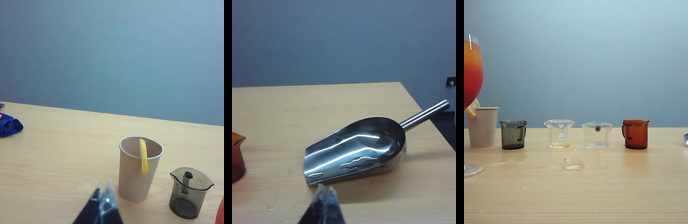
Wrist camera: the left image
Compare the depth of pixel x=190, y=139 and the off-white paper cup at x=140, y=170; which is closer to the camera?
Should be the off-white paper cup at x=140, y=170.
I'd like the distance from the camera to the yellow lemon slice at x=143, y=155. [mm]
It's 308mm away.
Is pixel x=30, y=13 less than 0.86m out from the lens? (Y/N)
Y
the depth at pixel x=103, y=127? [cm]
That's 63cm.
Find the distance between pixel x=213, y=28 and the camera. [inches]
The depth is 26in.
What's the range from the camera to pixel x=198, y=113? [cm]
About 75cm.
